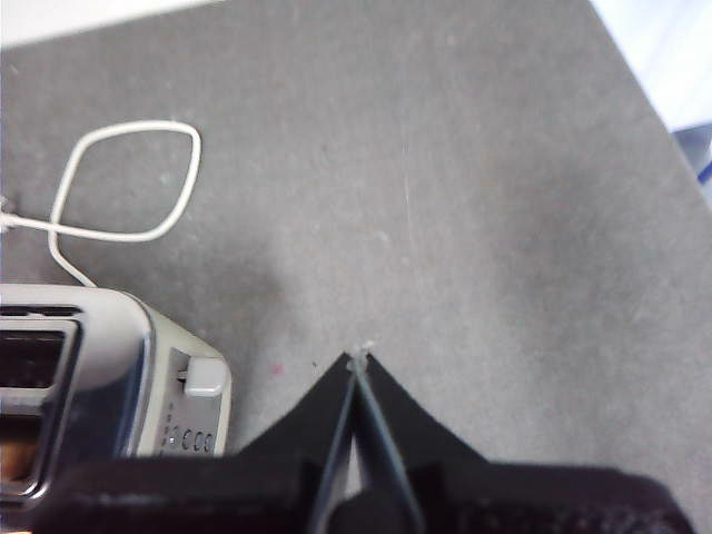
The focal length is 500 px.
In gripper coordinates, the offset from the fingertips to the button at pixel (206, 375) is 4.4 in to the left, 5.0 in down and 7.3 in forward.
